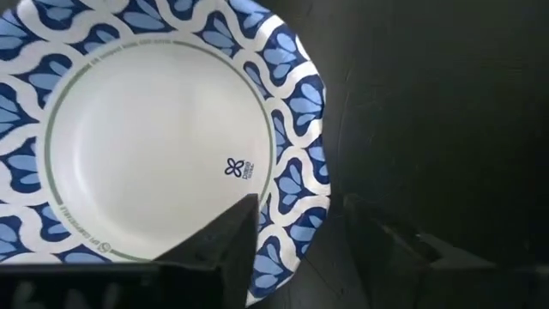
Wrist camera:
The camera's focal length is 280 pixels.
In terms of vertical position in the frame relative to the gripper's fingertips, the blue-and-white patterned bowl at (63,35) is further up.
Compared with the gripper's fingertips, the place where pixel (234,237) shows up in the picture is lower.
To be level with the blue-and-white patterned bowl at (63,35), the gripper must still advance 6 cm.
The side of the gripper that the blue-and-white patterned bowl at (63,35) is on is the left.
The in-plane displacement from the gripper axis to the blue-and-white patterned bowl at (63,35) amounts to 12 cm to the left and 7 cm up.
